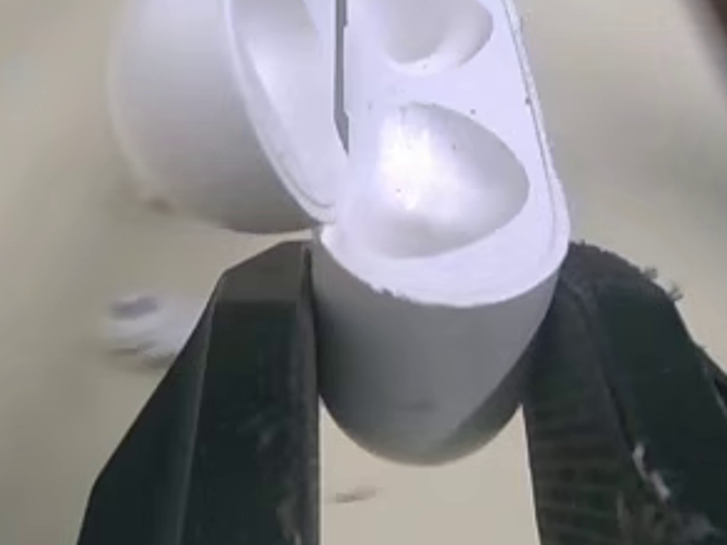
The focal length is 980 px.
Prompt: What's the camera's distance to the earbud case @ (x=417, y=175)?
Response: The camera is 8.3 centimetres from the earbud case @ (x=417, y=175).

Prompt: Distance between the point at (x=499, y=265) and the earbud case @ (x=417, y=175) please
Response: About 1.2 centimetres apart.

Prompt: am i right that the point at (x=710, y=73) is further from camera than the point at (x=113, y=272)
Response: yes

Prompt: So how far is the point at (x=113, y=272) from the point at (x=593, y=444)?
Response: Approximately 16.8 centimetres.

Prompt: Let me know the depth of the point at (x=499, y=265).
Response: I'd say 7.7 centimetres.

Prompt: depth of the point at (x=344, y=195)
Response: The point at (x=344, y=195) sits about 8.1 centimetres away.

